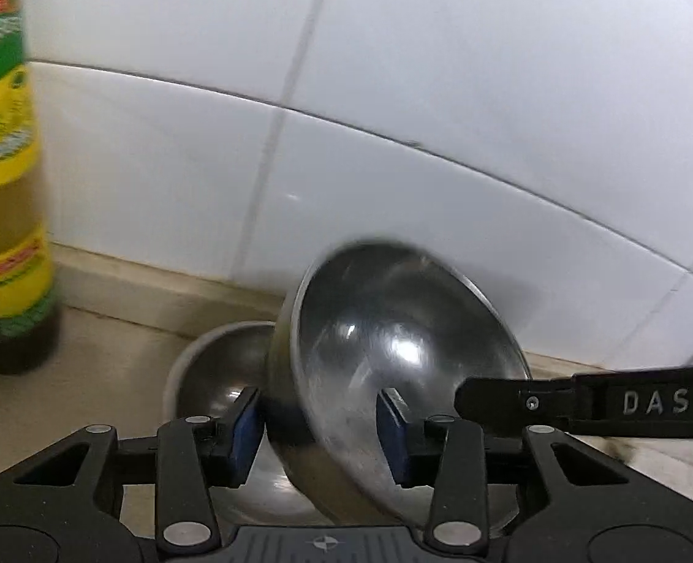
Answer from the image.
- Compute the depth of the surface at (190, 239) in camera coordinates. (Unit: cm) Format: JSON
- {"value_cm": 27.0}
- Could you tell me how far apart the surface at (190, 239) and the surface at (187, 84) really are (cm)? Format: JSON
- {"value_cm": 9.8}
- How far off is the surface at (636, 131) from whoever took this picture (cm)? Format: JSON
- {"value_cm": 22.3}
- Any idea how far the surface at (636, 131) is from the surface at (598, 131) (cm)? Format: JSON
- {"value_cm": 2.8}
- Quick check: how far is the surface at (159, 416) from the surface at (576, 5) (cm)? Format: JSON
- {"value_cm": 32.3}
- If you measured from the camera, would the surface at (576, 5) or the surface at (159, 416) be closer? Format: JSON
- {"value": "surface at (576, 5)"}
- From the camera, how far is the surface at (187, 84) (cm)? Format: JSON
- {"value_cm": 20.6}
